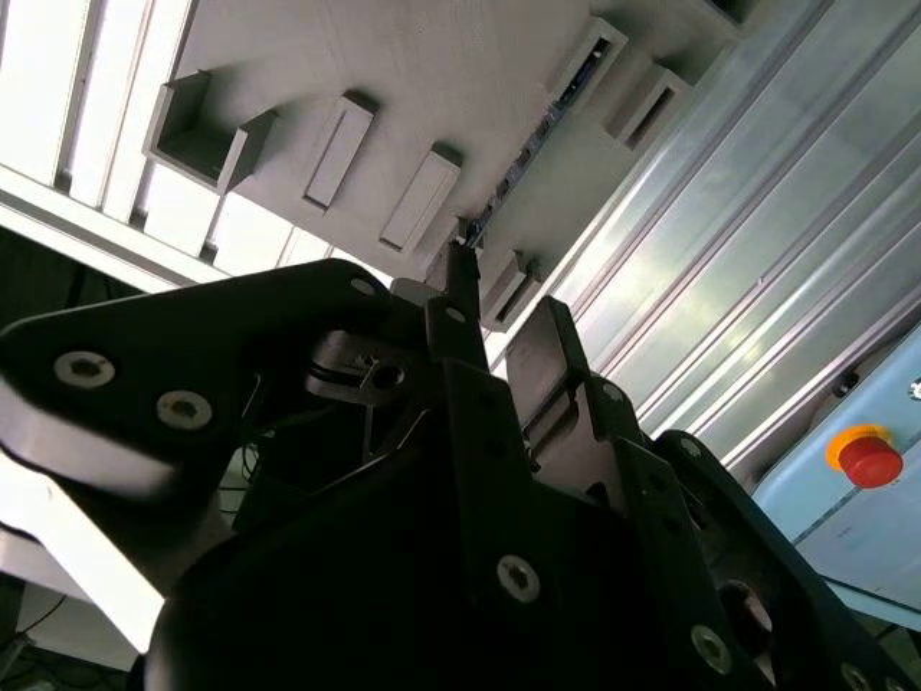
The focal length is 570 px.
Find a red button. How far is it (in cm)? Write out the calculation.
Pixel: (871, 461)
Opposite edges: (852, 481), (887, 445)
Span in pixels = sqrt((887 - 852)^2 + (481 - 445)^2) = 50 px
Real span ≈ 2.7 cm
Depth = focal length * real span / span in pixels = 570 * 2.7 / 50 = 30.8 cm
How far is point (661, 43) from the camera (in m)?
0.25
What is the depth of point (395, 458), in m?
0.08
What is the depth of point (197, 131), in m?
0.27
